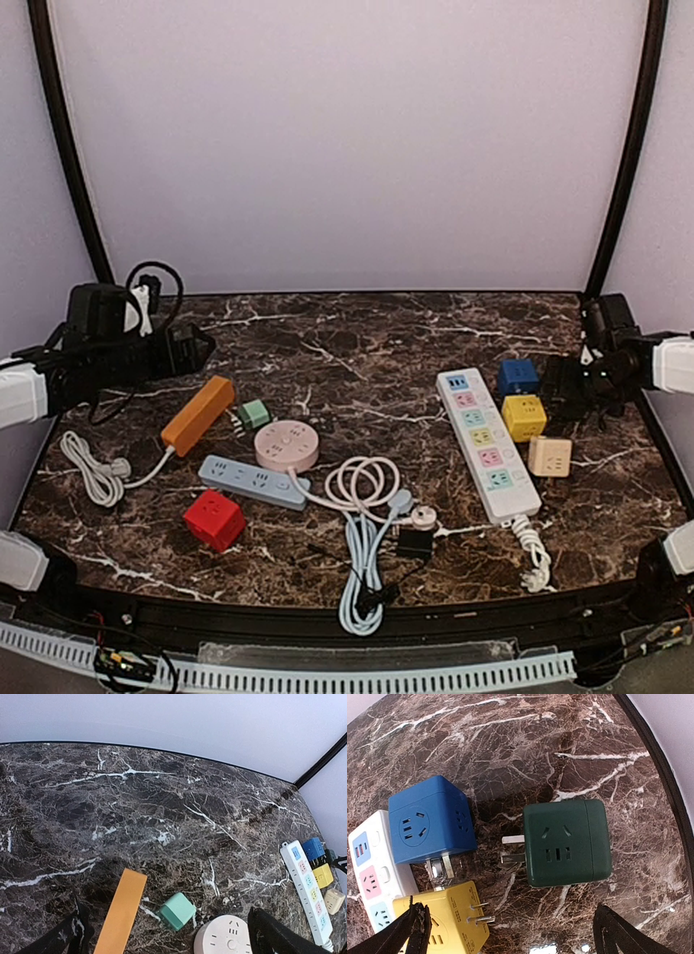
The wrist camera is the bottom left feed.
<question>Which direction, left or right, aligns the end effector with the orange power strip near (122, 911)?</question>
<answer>Left, no doubt.</answer>
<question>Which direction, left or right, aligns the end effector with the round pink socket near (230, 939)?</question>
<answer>Right, no doubt.</answer>
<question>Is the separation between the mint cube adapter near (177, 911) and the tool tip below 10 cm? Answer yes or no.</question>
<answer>no</answer>
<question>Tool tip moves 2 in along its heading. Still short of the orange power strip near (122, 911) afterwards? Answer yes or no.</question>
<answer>yes</answer>
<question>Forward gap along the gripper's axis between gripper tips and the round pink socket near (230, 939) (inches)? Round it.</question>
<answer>3 in or so.</answer>
